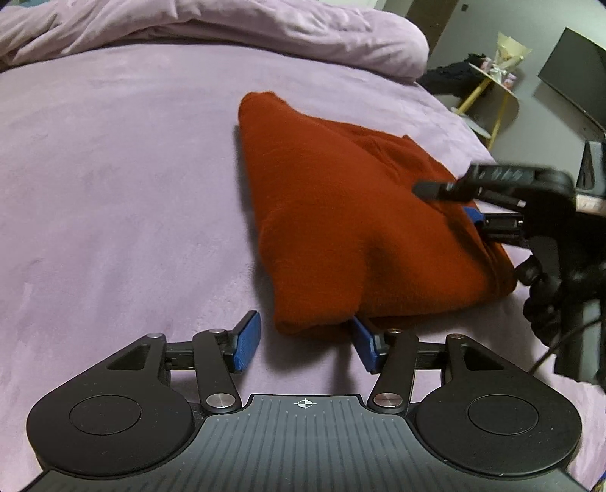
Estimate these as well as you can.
Query: How much further from the camera does the bed @ (113, 189) appear to be than the sweater @ (341, 211), in centimetres?
Result: 4.6
Query: Checking: how far is pixel (146, 272) from my camera right now, in centimetres?
Result: 15.9
Query: What distance separates the rolled duvet @ (227, 34) from the camera, in centimetres?
Result: 52.4
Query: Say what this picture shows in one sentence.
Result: Robot grippers are at work around a folded rust-red piece of fabric on a bed covered in lilac bedding.
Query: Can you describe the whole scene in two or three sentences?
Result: A rust-red piece of cloth, which looks like a folded garment, lies on a lilac bed, with a black gripper with blue-tipped fingers in the foreground and another robot arm reaching in from the right. Bunched-up lilac bedding lies across the far side of the bed. In the background are a grey wall, a dark screen-like panel and a small table with yellowish legs holding a wrapped bouquet-like item.
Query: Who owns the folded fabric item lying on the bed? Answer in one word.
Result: Unknown
